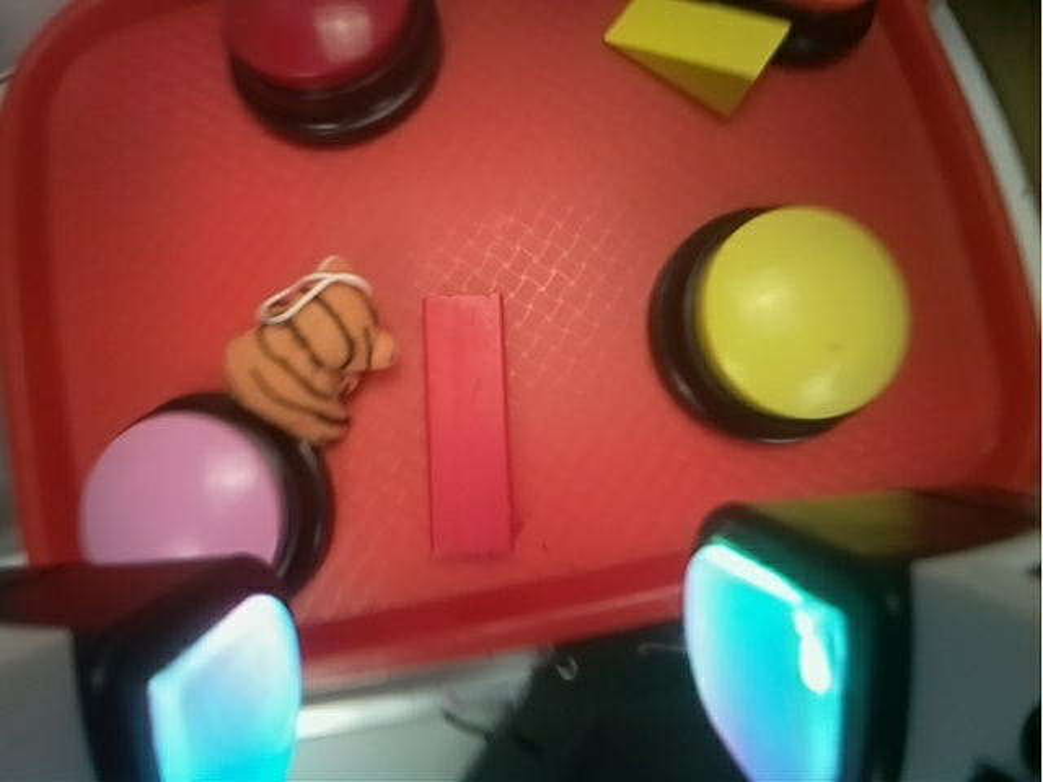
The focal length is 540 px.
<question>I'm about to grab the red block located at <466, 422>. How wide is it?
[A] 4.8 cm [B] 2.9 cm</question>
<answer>B</answer>
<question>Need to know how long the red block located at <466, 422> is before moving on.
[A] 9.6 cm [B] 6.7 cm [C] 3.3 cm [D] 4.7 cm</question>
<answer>A</answer>
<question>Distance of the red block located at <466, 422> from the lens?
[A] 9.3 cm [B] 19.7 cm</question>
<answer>B</answer>
